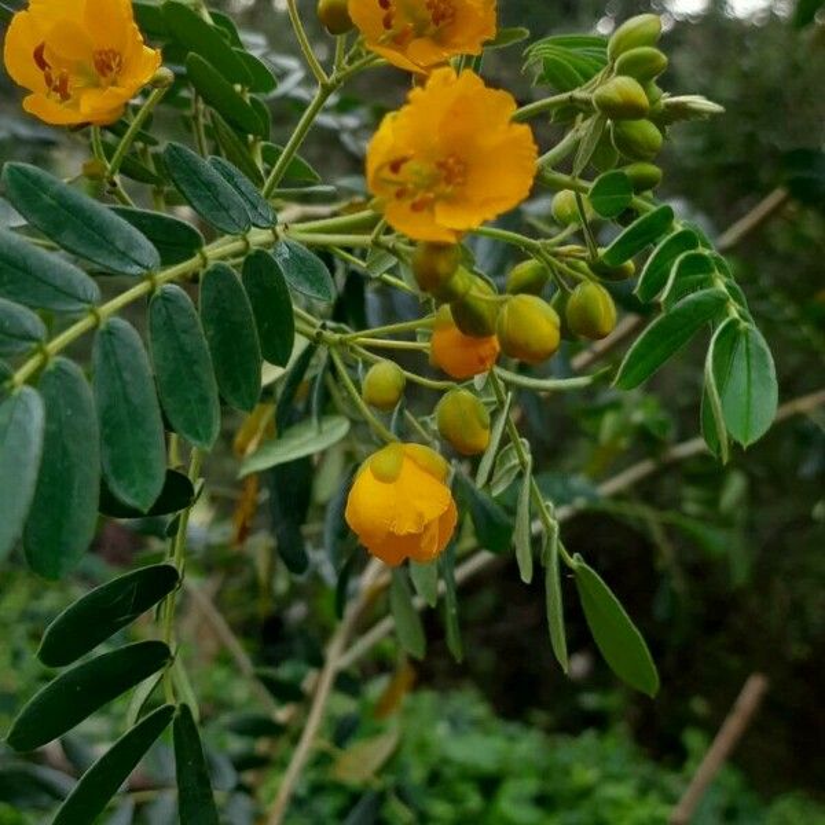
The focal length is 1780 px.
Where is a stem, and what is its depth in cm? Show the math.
Pixel: (135, 129)
Edge pixels: (109, 175), (164, 87)
Size in the image = √((164 − 109)² + (175 − 87)²) = 104 px
Actual size ≈ 2.1 cm
Distance = focal length × actual size / size in the image = 1780 × 2.1 / 104 = 35.9 cm
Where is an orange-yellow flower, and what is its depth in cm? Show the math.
Pixel: (450, 158)
Edge pixels: (387, 219), (513, 99)
Size in the image = √((513 − 387)² + (219 − 99)²) = 174 px
Actual size ≈ 3.1 cm
Distance = focal length × actual size / size in the image = 1780 × 3.1 / 174 = 31.7 cm
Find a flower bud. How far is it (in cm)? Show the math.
Pixel: (459, 348)
Edge pixels: (433, 329), (488, 369)
Size in the image = √((488 − 433)² + (369 − 329)²) = 68 px
Actual size ≈ 1.3 cm
Distance = focal length × actual size / size in the image = 1780 × 1.3 / 68 = 34.0 cm
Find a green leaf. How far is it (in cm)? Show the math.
Pixel: (65, 473)
Edge pixels: (57, 578), (73, 363)
Size in the image = √((73 − 57)² + (578 − 363)²) = 216 px
Actual size ≈ 3.7 cm
Distance = focal length × actual size / size in the image = 1780 × 3.7 / 216 = 30.5 cm
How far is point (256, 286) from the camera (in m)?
0.346
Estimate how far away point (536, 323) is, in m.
0.336
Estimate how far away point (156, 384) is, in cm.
33.2
